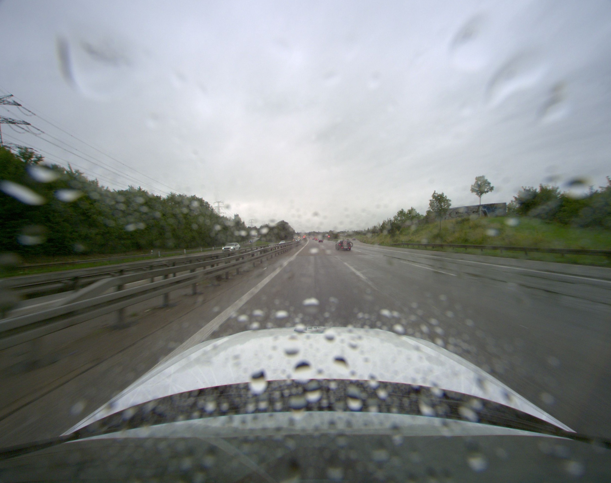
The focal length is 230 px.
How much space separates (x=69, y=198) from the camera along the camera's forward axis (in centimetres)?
2788

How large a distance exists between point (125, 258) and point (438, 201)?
4536 centimetres

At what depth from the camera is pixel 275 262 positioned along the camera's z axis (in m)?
14.4

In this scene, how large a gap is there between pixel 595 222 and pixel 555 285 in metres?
26.7

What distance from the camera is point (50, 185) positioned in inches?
909

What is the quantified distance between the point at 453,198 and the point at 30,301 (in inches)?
1444

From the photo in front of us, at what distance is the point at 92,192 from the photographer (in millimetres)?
32020

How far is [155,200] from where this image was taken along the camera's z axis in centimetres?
4850

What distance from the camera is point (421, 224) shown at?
49.1 metres

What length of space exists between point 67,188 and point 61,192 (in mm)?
804

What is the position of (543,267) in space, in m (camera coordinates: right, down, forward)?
(10.54, 1.22, 10.32)

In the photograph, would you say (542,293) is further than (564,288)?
No

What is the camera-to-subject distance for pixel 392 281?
7.73m

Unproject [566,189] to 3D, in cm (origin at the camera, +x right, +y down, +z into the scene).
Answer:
(3386, -652, 3015)

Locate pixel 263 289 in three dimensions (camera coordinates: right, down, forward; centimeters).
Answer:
(-139, 147, 683)

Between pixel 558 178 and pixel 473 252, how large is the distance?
791 inches

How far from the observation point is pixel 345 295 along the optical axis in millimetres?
5947

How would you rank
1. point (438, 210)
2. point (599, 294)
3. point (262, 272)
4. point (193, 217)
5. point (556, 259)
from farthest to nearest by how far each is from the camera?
point (193, 217) > point (438, 210) > point (556, 259) > point (262, 272) > point (599, 294)

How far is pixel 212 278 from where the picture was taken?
8.32 metres

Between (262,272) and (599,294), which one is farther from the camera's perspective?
(262,272)

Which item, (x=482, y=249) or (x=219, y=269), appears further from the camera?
(x=482, y=249)

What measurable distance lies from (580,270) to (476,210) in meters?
33.1

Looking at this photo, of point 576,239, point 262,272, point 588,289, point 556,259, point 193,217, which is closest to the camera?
point 588,289
